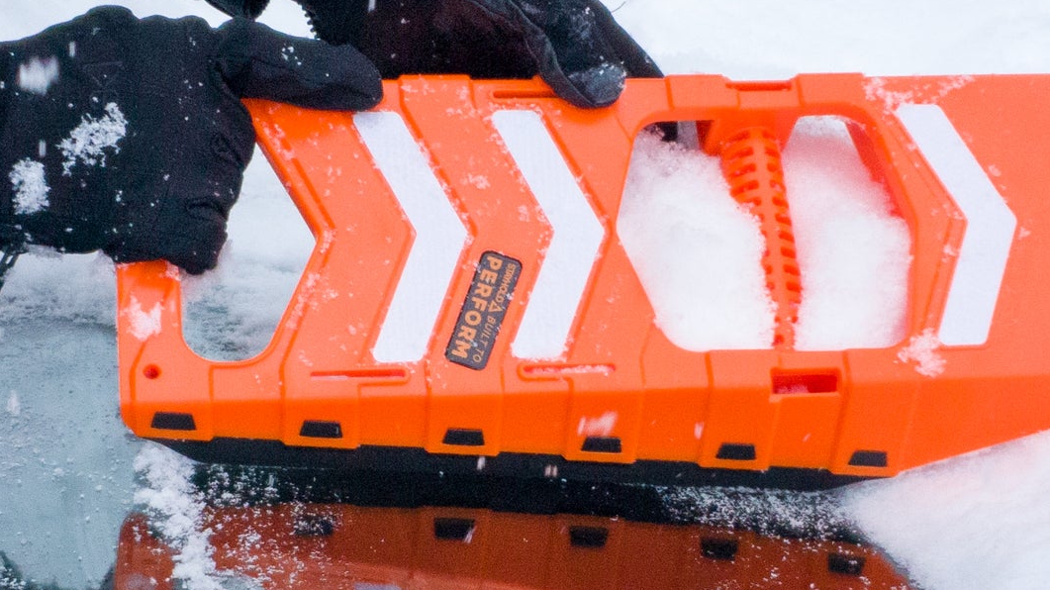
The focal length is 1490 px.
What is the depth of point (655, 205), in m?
0.63
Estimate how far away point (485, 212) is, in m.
0.58
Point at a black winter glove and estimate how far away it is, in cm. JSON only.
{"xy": [143, 131], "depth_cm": 57.3}
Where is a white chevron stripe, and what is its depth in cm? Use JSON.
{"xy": [427, 237], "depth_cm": 57.6}
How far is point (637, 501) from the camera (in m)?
0.61
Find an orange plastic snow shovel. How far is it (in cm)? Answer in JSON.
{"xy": [573, 329], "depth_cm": 57.0}
